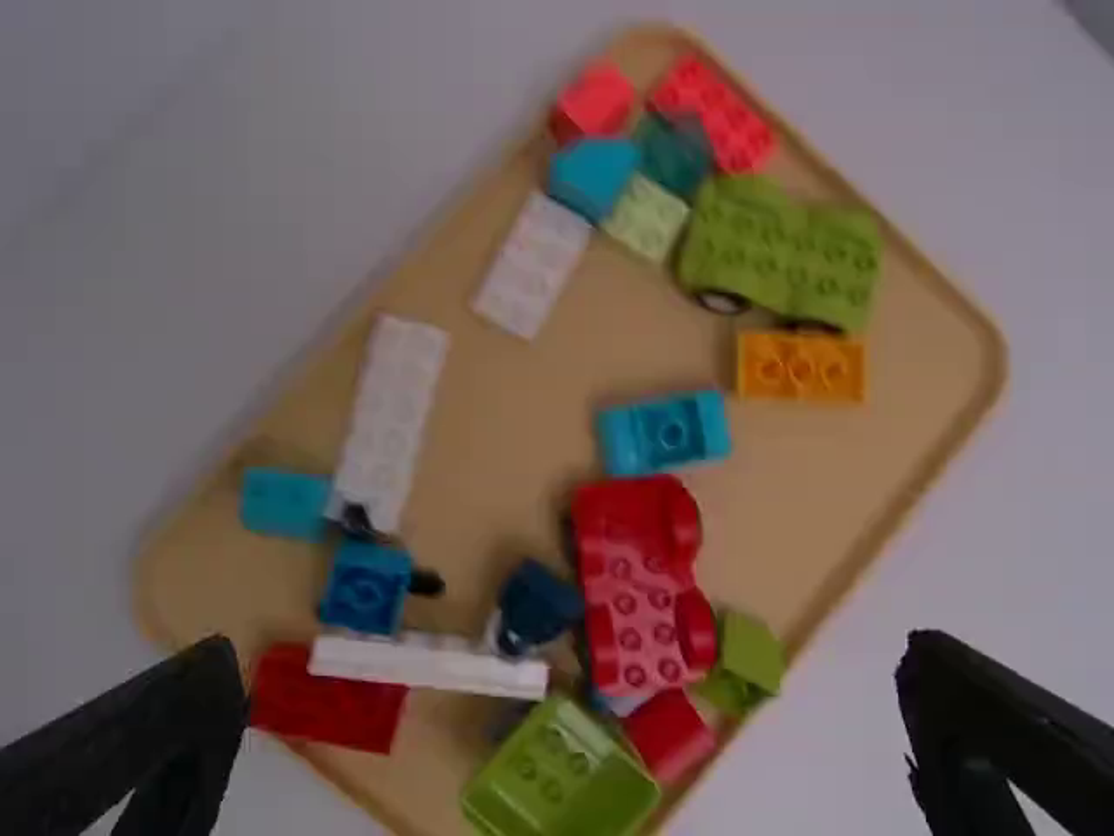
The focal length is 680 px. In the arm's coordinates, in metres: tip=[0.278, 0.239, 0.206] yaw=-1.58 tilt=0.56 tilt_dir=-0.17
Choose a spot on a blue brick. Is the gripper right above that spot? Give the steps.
Blue brick: pixel (665, 432)
Where the gripper would land: (526, 544)
Gap right in the image ≈ 0.064 m
Gap up in the image ≈ 0.053 m
Image right, in the arm's axes = (cos(yaw), sin(yaw)) = (cos(-1.58), sin(-1.58)) = (-0.009, -1.000)
Image up, in the arm's axes = (-sin(yaw), cos(yaw)) = (1.000, -0.009)
Move = gap right · image right + gap up · image up = 0.064 · (-0.009, -1.000) + 0.053 · (1.000, -0.009) = (0.052, -0.064) m
Goal = tip + move = (0.278, 0.239) + (0.052, -0.064) = (0.330, 0.175) m
Length of the move = √(0.052² + (-0.064)²) = 0.082 m
Lined up (within 0.02 m)? 0.082 ≥ 0.02, so no
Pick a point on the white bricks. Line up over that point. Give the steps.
White bricks: pixel (387, 418)
Where the gripper would land: (526, 544)
Gap right in the image ≈ -0.065 m
Gap up in the image ≈ 0.059 m
Image right, in the arm's axes = (cos(yaw), sin(yaw)) = (cos(-1.58), sin(-1.58)) = (-0.009, -1.000)
Image up, in the arm's axes = (-sin(yaw), cos(yaw)) = (1.000, -0.009)
Move = gap right · image right + gap up · image up = -0.065 · (-0.009, -1.000) + 0.059 · (1.000, -0.009) = (0.060, 0.064) m
Goal = tip + move = (0.278, 0.239) + (0.060, 0.064) = (0.338, 0.303) m
Length of the move = √(0.060² + 0.064²) = 0.088 m
Lined up to begin with (within 0.02 m)? 0.088 ≥ 0.02, so no
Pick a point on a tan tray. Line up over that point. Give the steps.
Tan tray: pixel (495, 392)
Where the gripper would land: (526, 544)
Gap right in the image ≈ -0.016 m
Gap up in the image ≈ 0.073 m
Image right, in the arm's axes = (cos(yaw), sin(yaw)) = (cos(-1.58), sin(-1.58)) = (-0.009, -1.000)
Image up, in the arm's axes = (-sin(yaw), cos(yaw)) = (1.000, -0.009)
Move = gap right · image right + gap up · image up = -0.016 · (-0.009, -1.000) + 0.073 · (1.000, -0.009) = (0.073, 0.015) m
Goal = tip + move = (0.278, 0.239) + (0.073, 0.015) = (0.351, 0.254) m
Length of the move = √(0.073² + 0.015²) = 0.075 m
Lined up to begin with (within 0.02 m)? 0.075 ≥ 0.02, so no
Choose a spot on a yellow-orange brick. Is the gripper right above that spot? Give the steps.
Yellow-orange brick: pixel (799, 366)
Where the gripper would land: (526, 544)
Gap right in the image ≈ 0.129 m
Gap up in the image ≈ 0.084 m
Image right, in the arm's axes = (cos(yaw), sin(yaw)) = (cos(-1.58), sin(-1.58)) = (-0.009, -1.000)
Image up, in the arm's axes = (-sin(yaw), cos(yaw)) = (1.000, -0.009)
Move = gap right · image right + gap up · image up = 0.129 · (-0.009, -1.000) + 0.084 · (1.000, -0.009) = (0.083, -0.130) m
Goal = tip + move = (0.278, 0.239) + (0.083, -0.130) = (0.361, 0.109) m
Length of the move = √(0.083² + (-0.130)²) = 0.154 m
Lined up (within 0.02 m)? 0.154 ≥ 0.02, so no
